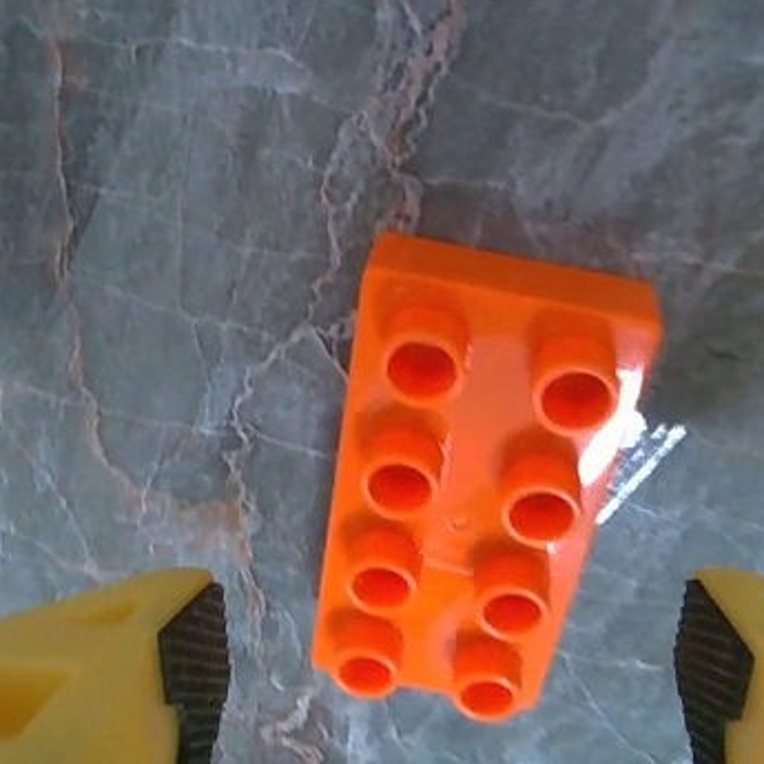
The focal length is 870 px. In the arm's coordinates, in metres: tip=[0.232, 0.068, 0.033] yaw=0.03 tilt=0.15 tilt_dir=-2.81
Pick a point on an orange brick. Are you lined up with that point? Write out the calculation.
Orange brick: pixel (499, 366)
Where the gripper would land: (464, 529)
Gap right in the image: about 0.003 m
Gap up in the image: about 0.023 m
Image right, in the arm's axes = (cos(yaw), sin(yaw)) = (cos(0.03), sin(0.03)) = (1.000, 0.030)
Image up, in the arm's axes = (-sin(yaw), cos(yaw)) = (-0.030, 1.000)
Move = gap right * image right + gap up * image up = 0.003 * (1.000, 0.030) + 0.023 * (-0.030, 1.000) = (0.002, 0.023) m
New position = tip + move = (0.232, 0.068) + (0.002, 0.023) = (0.234, 0.091) m
Distance to move = sqrt(0.002^2 + 0.023^2) = 0.023 m
Lined up (within 0.02 m)? 0.023 >= 0.02, so no
